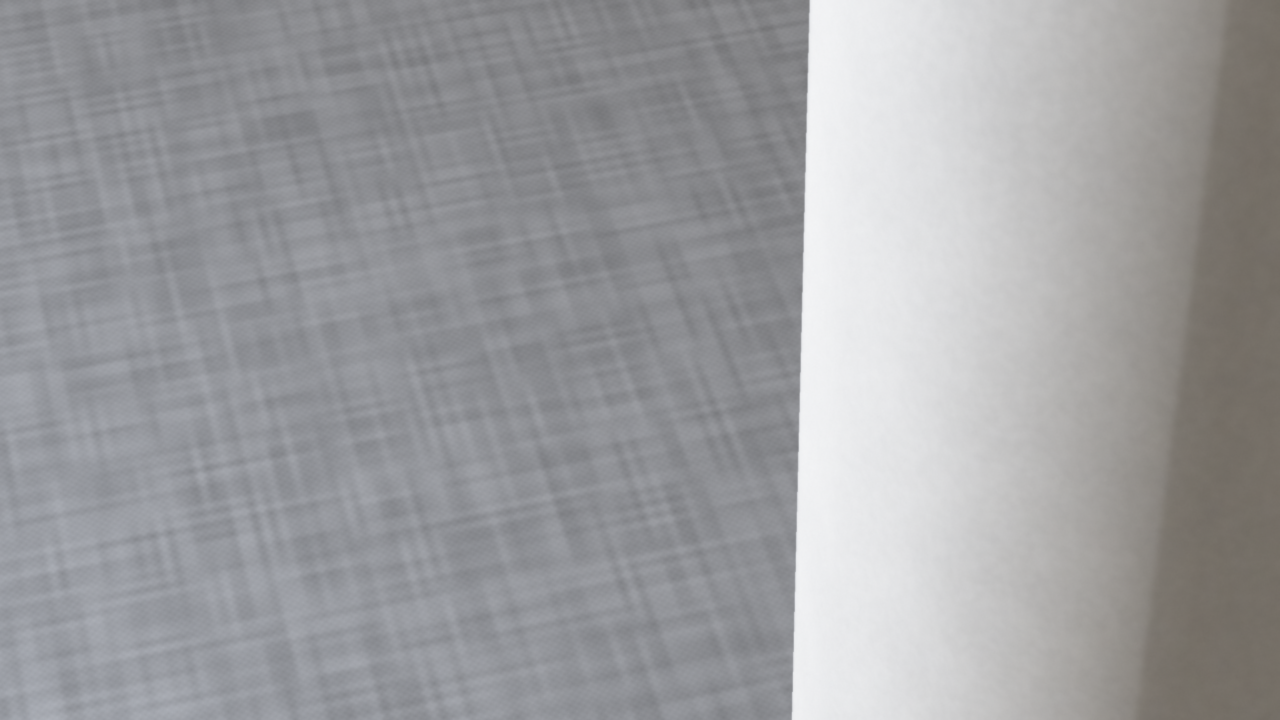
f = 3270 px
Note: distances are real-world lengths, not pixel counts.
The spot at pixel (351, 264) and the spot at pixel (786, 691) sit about 23.9 cm from each other.
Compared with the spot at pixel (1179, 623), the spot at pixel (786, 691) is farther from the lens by 74.1 cm.
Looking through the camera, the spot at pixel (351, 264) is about 114.1 cm away.
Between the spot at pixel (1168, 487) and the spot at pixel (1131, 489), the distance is 0.3 cm.
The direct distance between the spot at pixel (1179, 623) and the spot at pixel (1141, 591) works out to 0.5 cm.
